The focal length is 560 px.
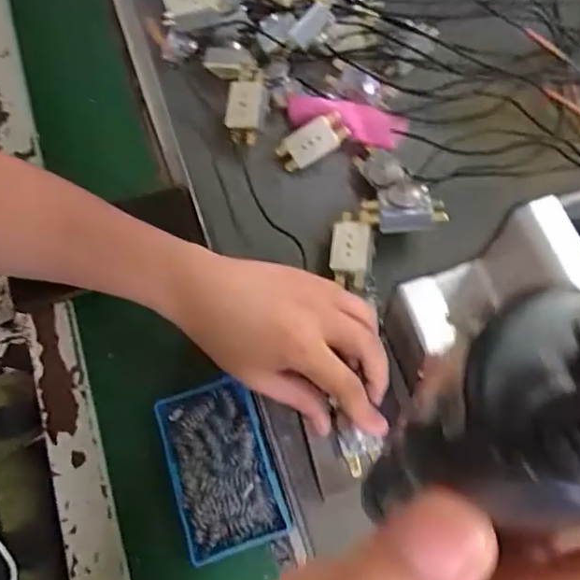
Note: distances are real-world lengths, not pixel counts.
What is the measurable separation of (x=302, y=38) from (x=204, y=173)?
13.8cm

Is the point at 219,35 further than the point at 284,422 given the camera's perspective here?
Yes

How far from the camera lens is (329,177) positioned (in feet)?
1.517

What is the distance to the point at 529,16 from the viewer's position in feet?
1.514

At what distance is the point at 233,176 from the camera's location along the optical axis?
0.466m

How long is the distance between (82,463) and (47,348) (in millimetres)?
98

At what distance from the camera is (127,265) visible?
0.361m

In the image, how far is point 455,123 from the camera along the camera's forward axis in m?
0.476

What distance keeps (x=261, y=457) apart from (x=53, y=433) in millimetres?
165

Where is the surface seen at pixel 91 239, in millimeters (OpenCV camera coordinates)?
(-130, -33, 366)

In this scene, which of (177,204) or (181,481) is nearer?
(181,481)

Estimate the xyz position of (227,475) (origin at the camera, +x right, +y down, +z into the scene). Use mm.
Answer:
(-44, 132, 401)

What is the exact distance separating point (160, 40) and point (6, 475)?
1.231 ft

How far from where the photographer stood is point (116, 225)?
1.216ft

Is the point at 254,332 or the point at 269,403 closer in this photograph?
the point at 254,332

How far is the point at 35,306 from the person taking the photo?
0.464 metres

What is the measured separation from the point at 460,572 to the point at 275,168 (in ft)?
1.314

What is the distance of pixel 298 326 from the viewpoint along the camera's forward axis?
1.088ft

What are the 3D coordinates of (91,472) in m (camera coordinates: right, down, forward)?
(-0.149, 0.136, 0.423)

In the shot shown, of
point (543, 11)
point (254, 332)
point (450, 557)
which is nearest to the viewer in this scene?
point (450, 557)

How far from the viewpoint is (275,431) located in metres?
0.398

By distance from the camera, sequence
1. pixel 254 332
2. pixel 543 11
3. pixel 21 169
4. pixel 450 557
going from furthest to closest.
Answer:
pixel 543 11 → pixel 21 169 → pixel 254 332 → pixel 450 557

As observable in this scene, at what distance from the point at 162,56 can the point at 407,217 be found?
26.9 centimetres
